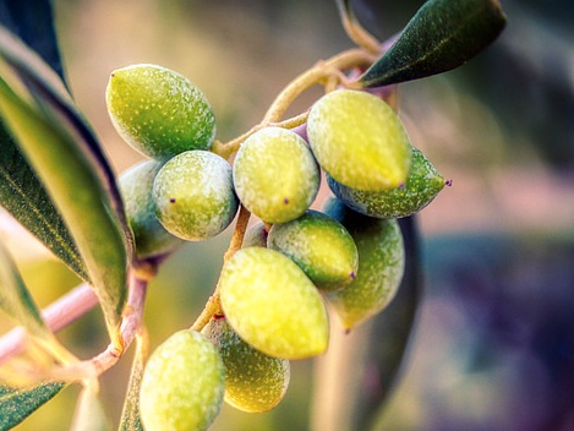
Between the unripe olive seen at (370,265) and the olive leaf seen at (67,184), what's the distance (centimeters)? -> Taking depth into account, the unripe olive seen at (370,265) and the olive leaf seen at (67,184) are 6.7 cm apart.
i need the depth for the olive leaf seen at (67,184)
In centimeters, please. -> From the lens, the olive leaf seen at (67,184) is about 15.4 cm away.
Looking at this photo, what's the depth of the olive cluster seen at (272,249) (centimeters)? -> In camera coordinates, the olive cluster seen at (272,249) has a depth of 17.9 cm.
For this image, determine the depth of the unripe olive seen at (370,265). In centimeters, please. -> Measured from the camera, the unripe olive seen at (370,265) is 19.1 cm away.
At what distance from the camera does the point at (291,185) appear (centimeters)? -> The point at (291,185) is at a depth of 16.7 cm.
Determine the distance from the point at (302,176) to the olive cluster seen at (272,249). In centimeters, please. -> Measured in 3D, the distance from the point at (302,176) to the olive cluster seen at (272,249) is 1.6 cm.
i need the depth for the point at (302,176)
In centimeters, please. -> The point at (302,176) has a depth from the camera of 17.0 cm.
